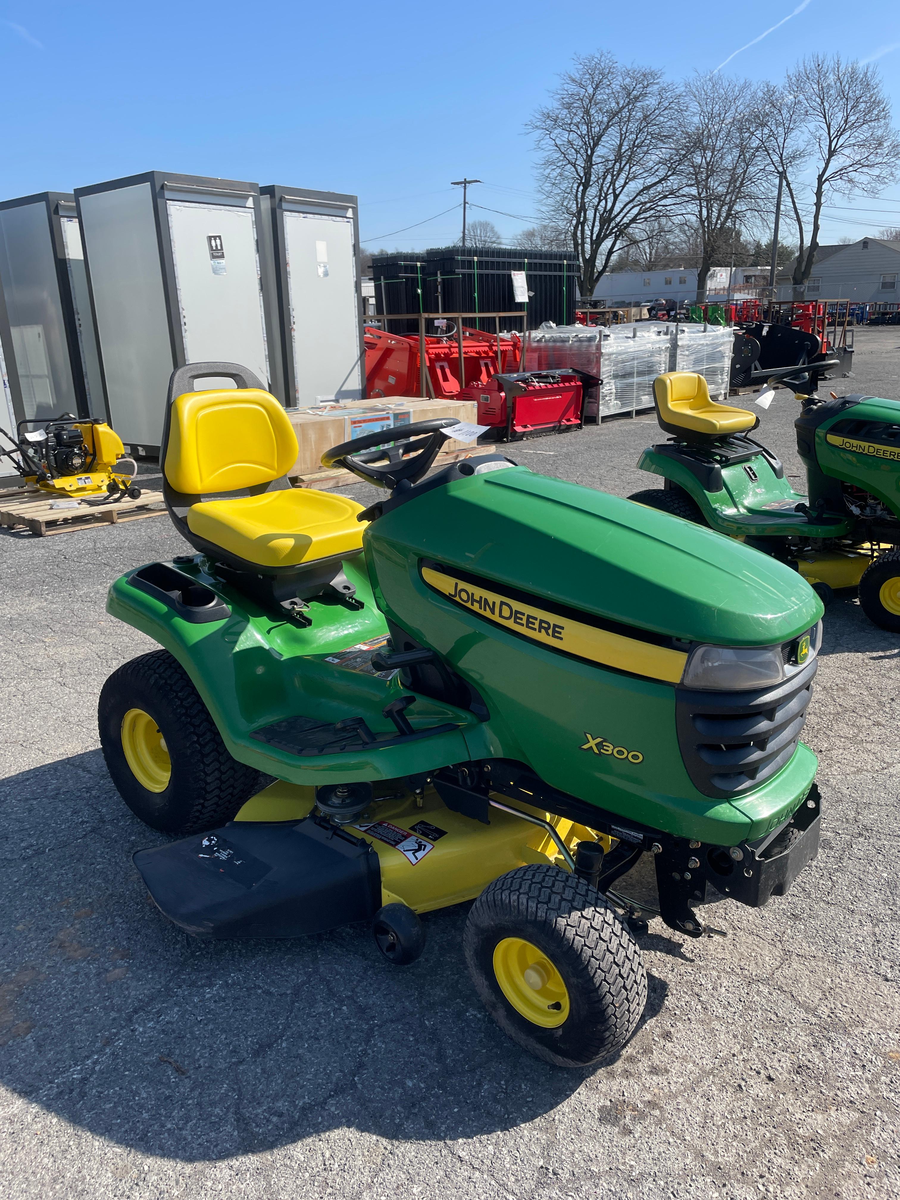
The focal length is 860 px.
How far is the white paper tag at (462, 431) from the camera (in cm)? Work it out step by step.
Endpoints: (441, 429), (490, 428)
True size ≈ 12.3 cm
Size in the image = √((490 - 441)² + (429 - 428)²) = 49 px
Depth = focal length × true size / size in the image = 860 × 12.3 / 49 = 215.9 cm
